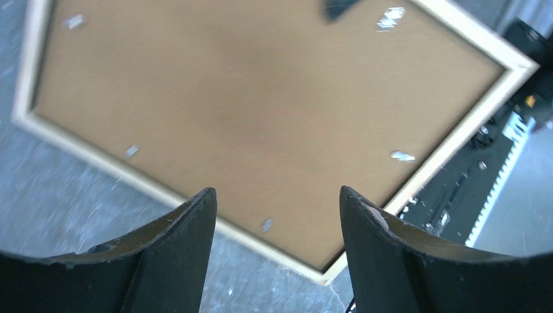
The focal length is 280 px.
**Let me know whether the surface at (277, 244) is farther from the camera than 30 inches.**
nope

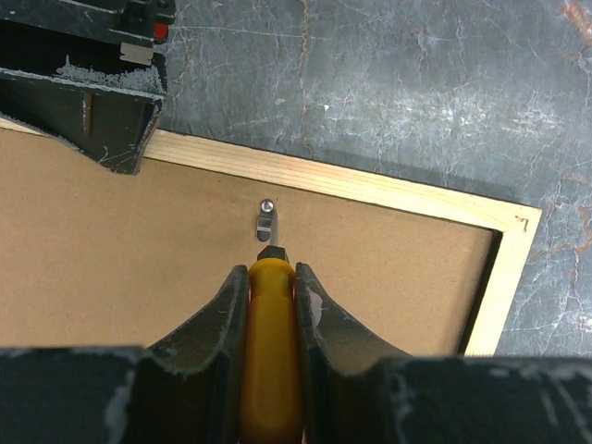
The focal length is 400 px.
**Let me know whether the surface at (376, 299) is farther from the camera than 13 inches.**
nope

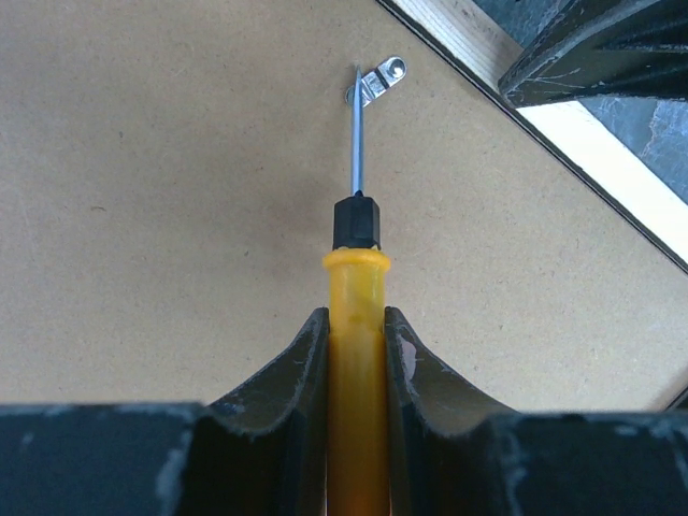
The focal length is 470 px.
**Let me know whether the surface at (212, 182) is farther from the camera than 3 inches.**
yep

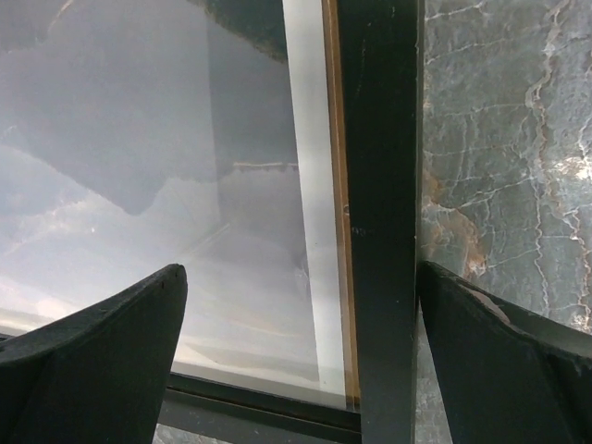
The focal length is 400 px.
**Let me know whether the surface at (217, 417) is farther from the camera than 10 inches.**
nope

